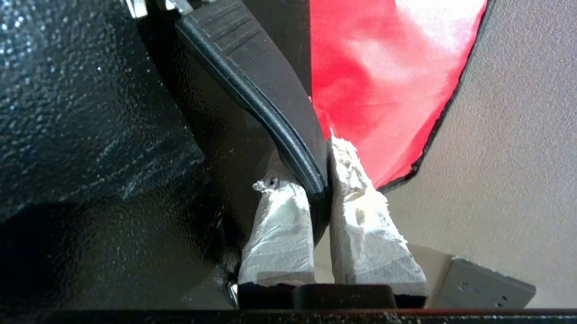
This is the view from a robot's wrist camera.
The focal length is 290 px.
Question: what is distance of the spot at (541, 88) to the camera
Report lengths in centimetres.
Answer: I'd say 24.2 cm.

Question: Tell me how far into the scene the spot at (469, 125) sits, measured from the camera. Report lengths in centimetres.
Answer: The spot at (469, 125) sits about 28.6 cm away.

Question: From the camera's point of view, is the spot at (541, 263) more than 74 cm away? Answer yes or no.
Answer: no

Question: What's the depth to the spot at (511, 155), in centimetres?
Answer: I'd say 28.2 cm.

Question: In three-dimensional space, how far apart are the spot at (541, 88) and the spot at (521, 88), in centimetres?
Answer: They're about 1.3 cm apart.

